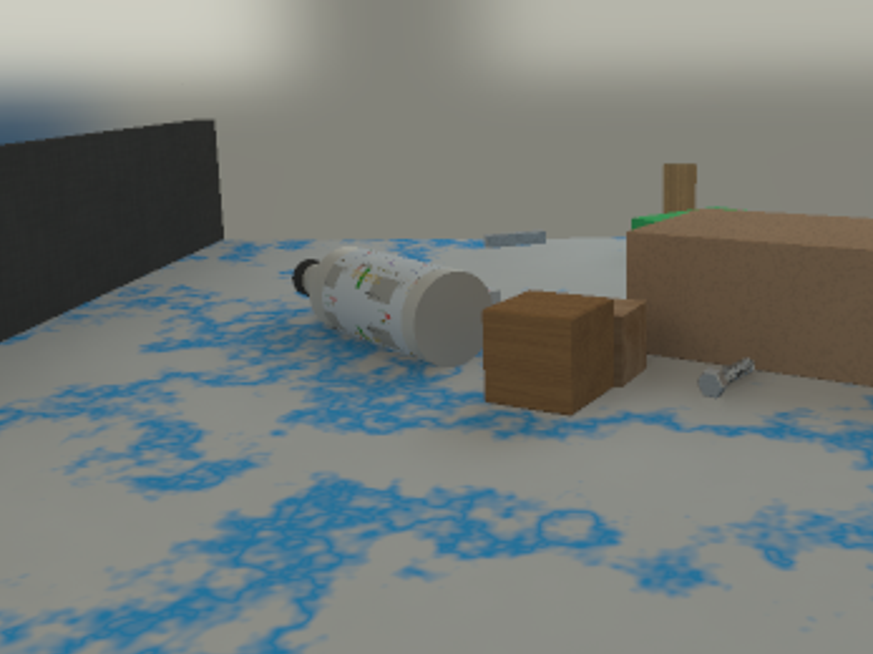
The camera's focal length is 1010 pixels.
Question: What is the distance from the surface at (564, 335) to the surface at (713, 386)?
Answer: 101 mm

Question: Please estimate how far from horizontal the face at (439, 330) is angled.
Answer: 90 deg

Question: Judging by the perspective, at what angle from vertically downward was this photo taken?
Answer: 76 deg

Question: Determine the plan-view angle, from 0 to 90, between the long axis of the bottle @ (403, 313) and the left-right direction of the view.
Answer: 55 deg

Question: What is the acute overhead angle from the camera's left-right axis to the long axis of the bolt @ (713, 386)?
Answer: 46 deg

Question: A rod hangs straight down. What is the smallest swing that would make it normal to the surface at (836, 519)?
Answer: 0 deg

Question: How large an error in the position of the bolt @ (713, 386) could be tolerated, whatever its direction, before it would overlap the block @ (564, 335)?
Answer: 51 mm

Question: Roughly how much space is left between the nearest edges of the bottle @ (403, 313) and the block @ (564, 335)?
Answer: 51 mm

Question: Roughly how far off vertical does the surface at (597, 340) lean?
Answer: 0 deg

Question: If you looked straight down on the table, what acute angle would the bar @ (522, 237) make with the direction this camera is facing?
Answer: 74 deg

